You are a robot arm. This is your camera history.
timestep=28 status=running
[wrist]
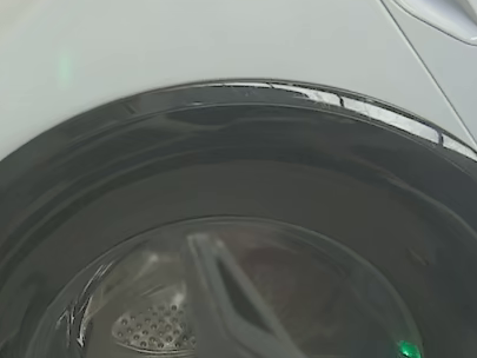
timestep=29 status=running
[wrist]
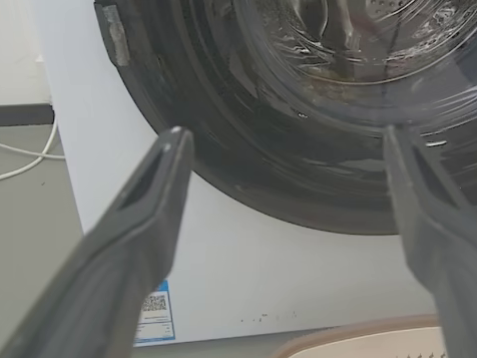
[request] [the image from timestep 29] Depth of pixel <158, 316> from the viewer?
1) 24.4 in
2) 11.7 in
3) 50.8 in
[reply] 1
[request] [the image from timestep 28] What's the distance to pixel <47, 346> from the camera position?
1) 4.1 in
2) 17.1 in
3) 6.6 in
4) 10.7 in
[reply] 2
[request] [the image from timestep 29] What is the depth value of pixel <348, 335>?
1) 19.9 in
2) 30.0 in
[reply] 1
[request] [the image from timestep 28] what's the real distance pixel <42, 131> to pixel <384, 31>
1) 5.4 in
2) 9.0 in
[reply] 2
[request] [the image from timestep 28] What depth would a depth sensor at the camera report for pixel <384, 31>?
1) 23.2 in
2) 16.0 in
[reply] 2
